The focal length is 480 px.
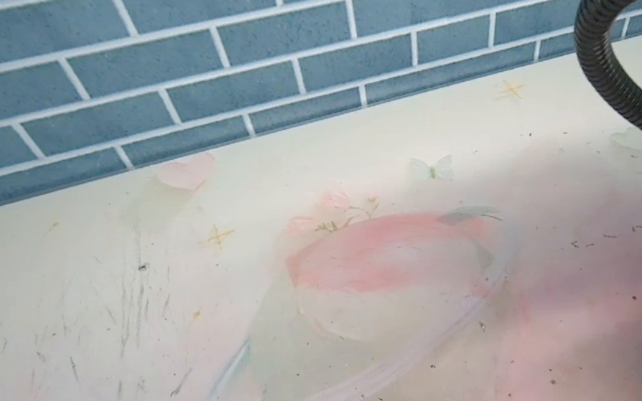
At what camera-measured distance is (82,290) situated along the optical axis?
427mm

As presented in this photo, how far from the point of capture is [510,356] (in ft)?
0.974

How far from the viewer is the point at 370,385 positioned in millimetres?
309

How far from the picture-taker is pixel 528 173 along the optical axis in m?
0.410

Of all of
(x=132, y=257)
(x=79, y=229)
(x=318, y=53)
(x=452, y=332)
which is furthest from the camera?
(x=318, y=53)

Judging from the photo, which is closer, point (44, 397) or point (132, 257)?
point (44, 397)

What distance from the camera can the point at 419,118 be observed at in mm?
491

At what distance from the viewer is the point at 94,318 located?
405mm

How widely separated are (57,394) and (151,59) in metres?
0.271

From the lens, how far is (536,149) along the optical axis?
1.405 ft

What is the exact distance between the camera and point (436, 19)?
1.686ft

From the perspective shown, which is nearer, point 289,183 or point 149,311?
point 149,311

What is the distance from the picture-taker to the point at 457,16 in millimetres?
514

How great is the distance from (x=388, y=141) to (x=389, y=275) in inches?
5.98

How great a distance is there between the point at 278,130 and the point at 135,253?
0.190 metres

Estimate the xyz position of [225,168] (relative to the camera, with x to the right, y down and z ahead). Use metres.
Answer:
(-0.081, -0.023, 0.496)

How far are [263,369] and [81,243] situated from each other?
20.8cm

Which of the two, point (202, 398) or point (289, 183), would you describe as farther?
point (289, 183)

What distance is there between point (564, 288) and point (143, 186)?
0.378m

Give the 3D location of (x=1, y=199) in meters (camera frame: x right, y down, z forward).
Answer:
(-0.287, 0.007, 0.559)

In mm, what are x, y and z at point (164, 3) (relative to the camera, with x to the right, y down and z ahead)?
(-116, -144, 475)

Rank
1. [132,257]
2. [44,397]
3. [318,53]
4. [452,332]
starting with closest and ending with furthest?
[452,332]
[44,397]
[132,257]
[318,53]

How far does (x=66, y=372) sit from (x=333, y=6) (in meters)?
0.354
